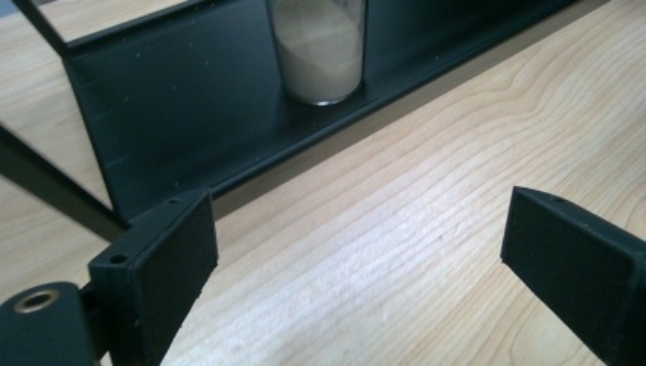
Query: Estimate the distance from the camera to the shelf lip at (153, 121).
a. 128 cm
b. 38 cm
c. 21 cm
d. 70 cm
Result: c.
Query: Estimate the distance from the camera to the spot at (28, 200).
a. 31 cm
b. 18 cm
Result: b.
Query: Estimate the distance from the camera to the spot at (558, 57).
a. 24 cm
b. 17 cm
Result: a.
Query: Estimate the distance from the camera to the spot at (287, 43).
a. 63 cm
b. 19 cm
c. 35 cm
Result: b.
